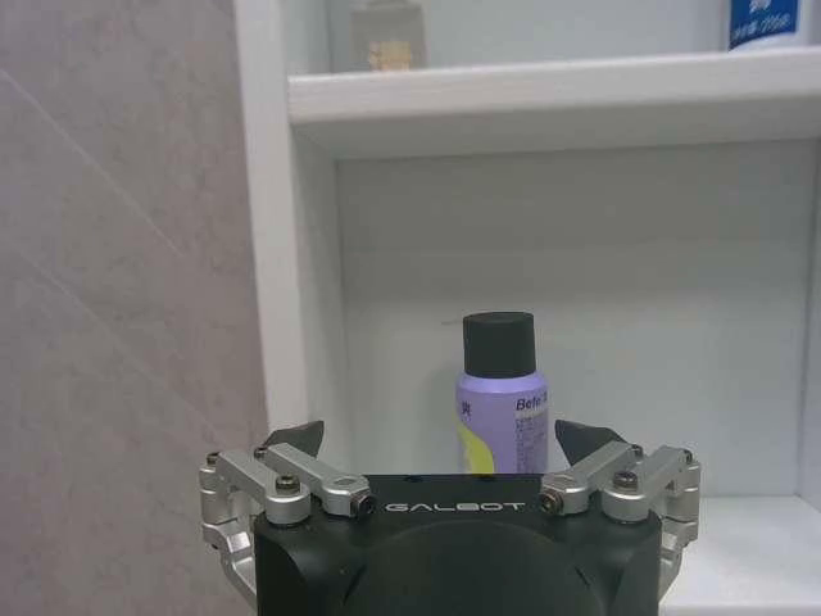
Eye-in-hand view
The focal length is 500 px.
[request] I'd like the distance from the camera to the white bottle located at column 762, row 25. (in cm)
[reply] About 23.4 cm
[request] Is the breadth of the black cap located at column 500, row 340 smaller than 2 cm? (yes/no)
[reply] No
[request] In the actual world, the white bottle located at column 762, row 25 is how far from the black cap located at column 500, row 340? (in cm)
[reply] About 19.4 cm
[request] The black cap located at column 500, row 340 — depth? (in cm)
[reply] About 22.7 cm
